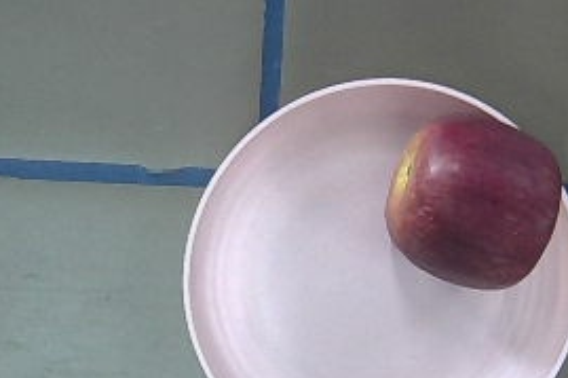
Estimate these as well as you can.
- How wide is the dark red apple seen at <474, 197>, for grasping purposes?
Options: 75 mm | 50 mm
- 75 mm
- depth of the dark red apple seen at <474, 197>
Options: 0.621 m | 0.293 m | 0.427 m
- 0.427 m
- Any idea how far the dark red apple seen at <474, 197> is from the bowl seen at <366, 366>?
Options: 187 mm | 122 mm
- 122 mm
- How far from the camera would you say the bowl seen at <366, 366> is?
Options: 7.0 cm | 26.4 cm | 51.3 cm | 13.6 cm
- 51.3 cm
